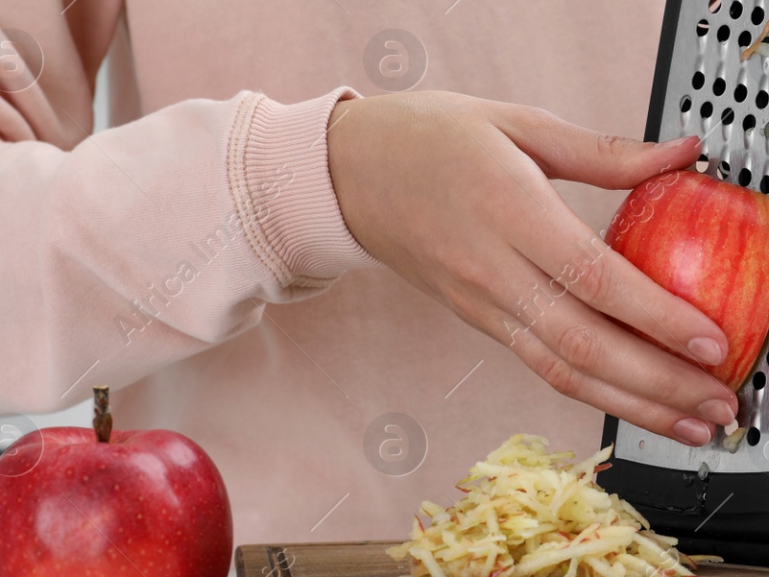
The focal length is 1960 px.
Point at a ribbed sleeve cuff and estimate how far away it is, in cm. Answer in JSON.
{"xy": [290, 189], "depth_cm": 66.3}
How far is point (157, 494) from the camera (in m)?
0.588
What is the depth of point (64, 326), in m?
0.715
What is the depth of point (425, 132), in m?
0.645
